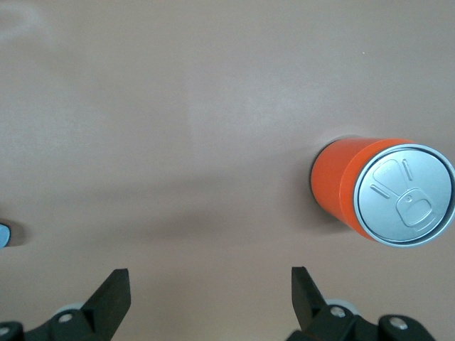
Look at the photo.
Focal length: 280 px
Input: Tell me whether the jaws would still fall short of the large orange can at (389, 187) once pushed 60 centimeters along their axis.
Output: No.
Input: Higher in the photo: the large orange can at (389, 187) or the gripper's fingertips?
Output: The large orange can at (389, 187).
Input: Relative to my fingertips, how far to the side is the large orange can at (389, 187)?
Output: Right: 26.1 centimeters.
